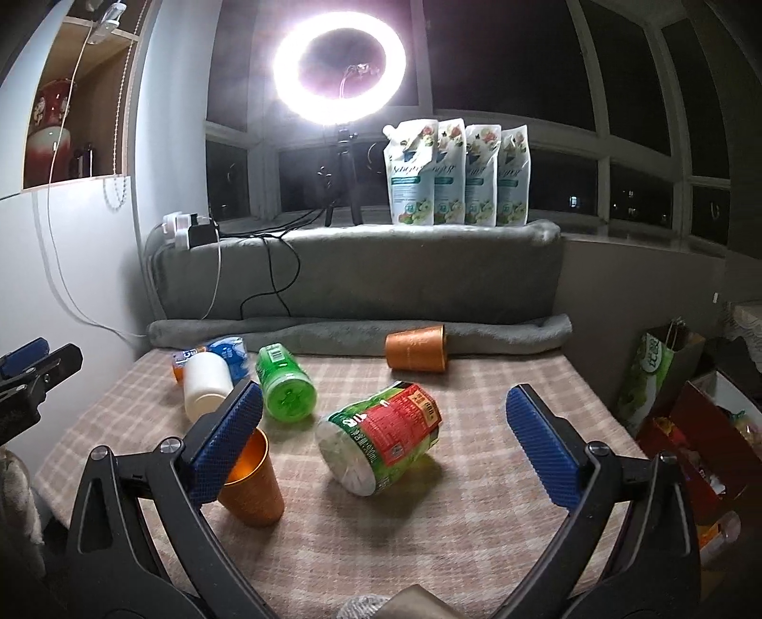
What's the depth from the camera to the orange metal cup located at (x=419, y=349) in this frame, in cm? 39.7 cm
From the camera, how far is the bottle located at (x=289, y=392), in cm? 31.7 cm
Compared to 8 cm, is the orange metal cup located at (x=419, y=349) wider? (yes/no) no
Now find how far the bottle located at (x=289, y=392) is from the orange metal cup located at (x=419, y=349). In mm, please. 181 mm
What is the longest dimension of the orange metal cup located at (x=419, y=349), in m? 0.086 m
